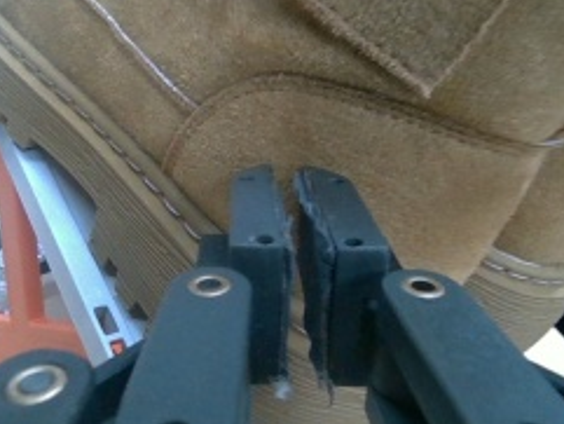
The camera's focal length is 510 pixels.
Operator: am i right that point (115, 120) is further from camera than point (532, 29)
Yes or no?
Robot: Yes.
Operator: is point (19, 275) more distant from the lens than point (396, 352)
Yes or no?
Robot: Yes.
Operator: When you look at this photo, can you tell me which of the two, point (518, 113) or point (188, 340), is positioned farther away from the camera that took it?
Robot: Point (518, 113).
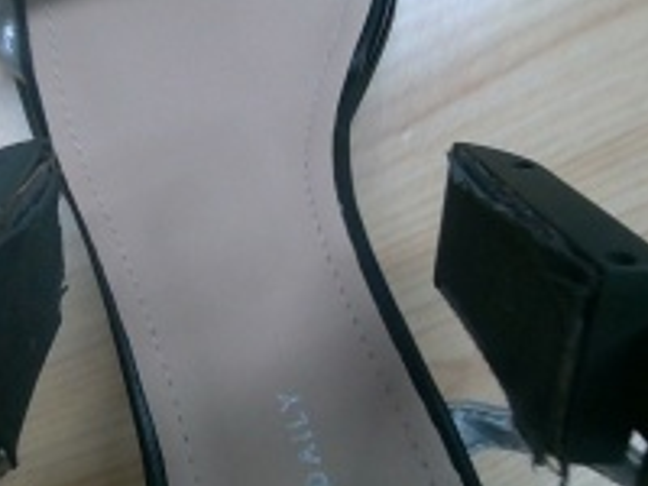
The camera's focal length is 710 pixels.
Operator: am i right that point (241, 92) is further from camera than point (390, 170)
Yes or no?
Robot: No.
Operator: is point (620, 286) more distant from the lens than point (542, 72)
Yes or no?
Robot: No.
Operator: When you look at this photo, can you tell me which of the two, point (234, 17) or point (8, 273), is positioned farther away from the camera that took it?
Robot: Point (234, 17).
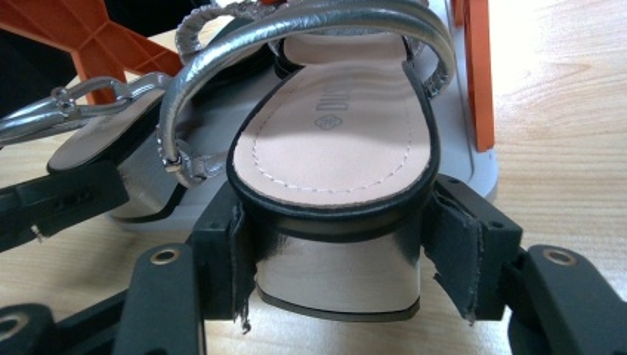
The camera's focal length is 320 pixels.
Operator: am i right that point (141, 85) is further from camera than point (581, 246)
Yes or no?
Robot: Yes.
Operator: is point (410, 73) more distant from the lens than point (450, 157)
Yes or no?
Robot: No.
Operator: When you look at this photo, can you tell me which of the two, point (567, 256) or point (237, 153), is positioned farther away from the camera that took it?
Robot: Point (237, 153).
